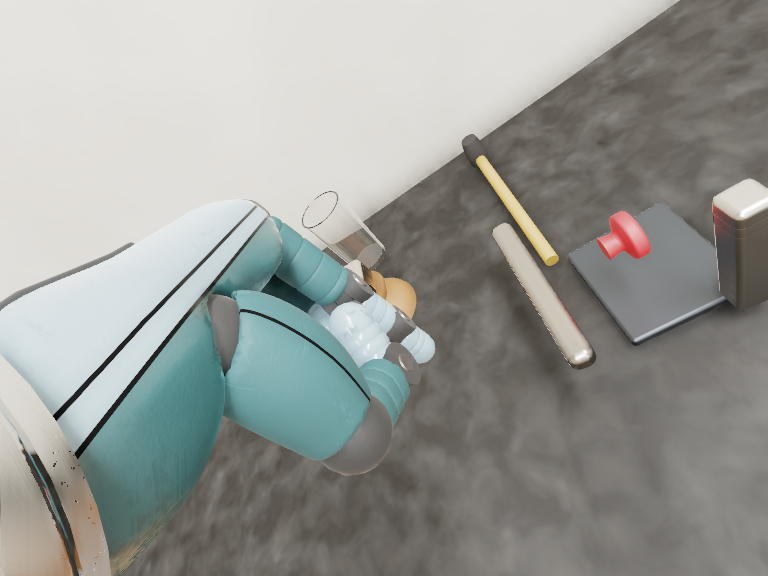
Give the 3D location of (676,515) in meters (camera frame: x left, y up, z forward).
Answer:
(-0.222, -0.173, 0.322)

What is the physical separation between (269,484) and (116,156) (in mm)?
534

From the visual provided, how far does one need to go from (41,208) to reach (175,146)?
0.811 feet

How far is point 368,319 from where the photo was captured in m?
0.12

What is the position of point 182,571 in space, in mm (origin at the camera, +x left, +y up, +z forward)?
(276, -388, 580)

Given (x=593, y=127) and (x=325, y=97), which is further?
(x=325, y=97)

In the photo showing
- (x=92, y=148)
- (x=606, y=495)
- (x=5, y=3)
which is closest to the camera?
(x=606, y=495)

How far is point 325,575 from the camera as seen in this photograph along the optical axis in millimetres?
459

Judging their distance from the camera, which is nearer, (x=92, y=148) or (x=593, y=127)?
(x=593, y=127)

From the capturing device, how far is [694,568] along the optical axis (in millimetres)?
302

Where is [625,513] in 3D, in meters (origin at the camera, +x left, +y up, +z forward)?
(-0.194, -0.181, 0.340)

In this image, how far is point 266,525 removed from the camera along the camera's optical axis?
1.771ft

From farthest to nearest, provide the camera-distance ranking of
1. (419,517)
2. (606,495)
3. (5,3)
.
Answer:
(5,3) → (419,517) → (606,495)

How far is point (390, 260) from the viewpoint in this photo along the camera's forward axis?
676 mm

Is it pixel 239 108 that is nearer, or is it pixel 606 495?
pixel 606 495

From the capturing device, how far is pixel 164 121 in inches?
24.52

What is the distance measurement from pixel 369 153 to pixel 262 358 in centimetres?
68.3

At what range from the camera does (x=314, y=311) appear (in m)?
0.15

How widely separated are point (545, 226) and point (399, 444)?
1.056 ft

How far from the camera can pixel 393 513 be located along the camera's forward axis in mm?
452

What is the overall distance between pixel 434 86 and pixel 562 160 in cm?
23.0

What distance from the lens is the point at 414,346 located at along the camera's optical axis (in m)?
0.15
